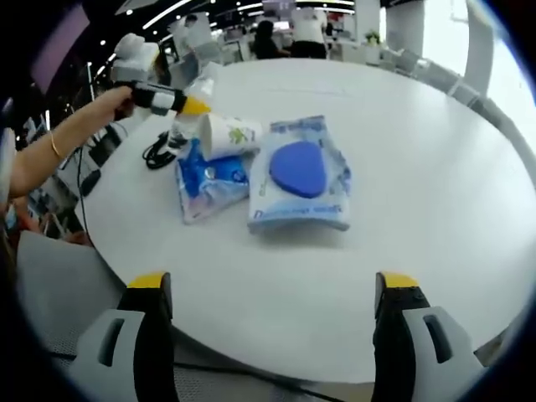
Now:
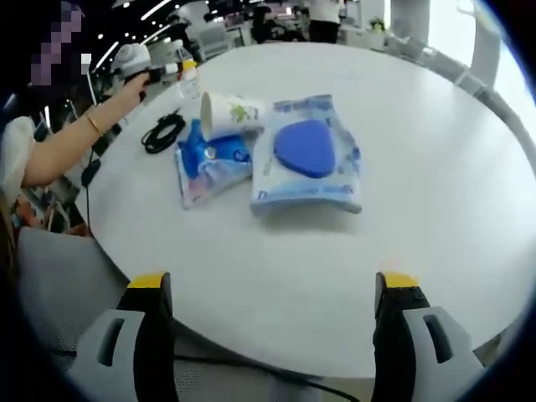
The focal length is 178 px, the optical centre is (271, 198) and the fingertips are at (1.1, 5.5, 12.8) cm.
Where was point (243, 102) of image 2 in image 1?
[240, 124]
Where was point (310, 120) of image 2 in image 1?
[303, 141]
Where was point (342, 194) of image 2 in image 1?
[332, 214]
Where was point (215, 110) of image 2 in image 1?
[214, 132]
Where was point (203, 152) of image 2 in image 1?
[203, 171]
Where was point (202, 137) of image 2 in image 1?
[202, 157]
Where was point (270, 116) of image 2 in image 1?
[266, 138]
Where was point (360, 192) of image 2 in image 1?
[349, 210]
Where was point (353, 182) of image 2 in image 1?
[343, 201]
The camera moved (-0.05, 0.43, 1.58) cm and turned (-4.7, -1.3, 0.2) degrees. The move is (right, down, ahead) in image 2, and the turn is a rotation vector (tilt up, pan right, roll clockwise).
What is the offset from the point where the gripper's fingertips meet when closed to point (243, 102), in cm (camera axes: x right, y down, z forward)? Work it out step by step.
Same point in image 1: (240, 124)
Lens distortion: too large to triangulate
Estimated depth ≈ 21.0 cm
Right of the camera ≈ -3.7 cm
Down from the camera ≈ -12.7 cm
Offset = (right, down, depth) − fingertips = (-3.7, -12.7, 21.0) − (1.1, 5.5, 12.8) = (-4.8, -18.2, 8.2) cm
If I closed now, would that point be between the fingertips? no
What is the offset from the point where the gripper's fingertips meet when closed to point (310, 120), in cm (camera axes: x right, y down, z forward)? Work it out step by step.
Same point in image 1: (303, 141)
Lens distortion: small
Without the rotation = (303, 141) rotated by (4.7, 1.3, -0.2) degrees = (308, 124)
Shift in y = 124 − 120 = 4 px, too small to triangulate
Estimated depth ≈ 24.3 cm
Right of the camera ≈ 5.8 cm
Down from the camera ≈ -11.6 cm
Offset = (right, down, depth) − fingertips = (5.8, -11.6, 24.3) − (1.1, 5.5, 12.8) = (4.7, -17.1, 11.5) cm
If I closed now, would that point be between the fingertips? no
